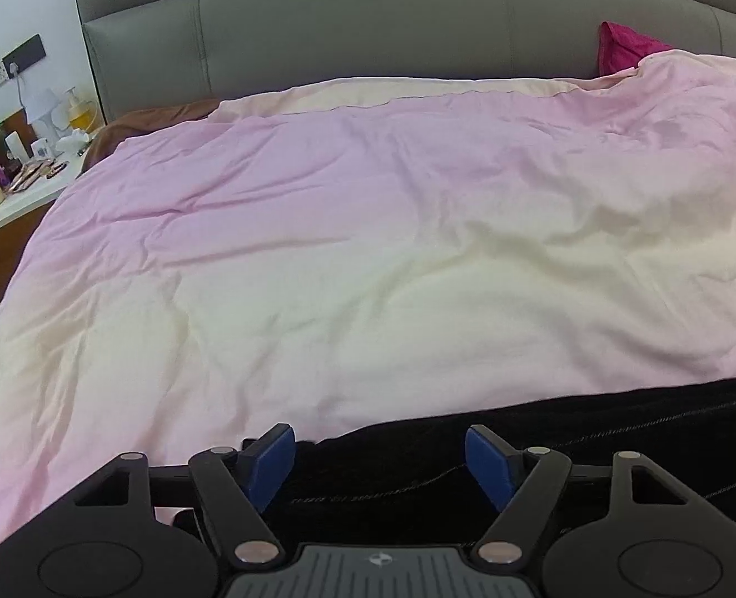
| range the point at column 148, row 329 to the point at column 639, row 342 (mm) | 458 |
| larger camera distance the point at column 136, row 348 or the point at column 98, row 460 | point at column 136, row 348 |
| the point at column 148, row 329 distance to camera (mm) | 365 |
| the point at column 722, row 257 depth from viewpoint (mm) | 340 |
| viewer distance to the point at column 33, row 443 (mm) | 276 |
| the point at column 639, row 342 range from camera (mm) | 298 |
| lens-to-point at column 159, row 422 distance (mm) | 296 |
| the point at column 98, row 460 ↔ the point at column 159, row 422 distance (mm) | 67 |
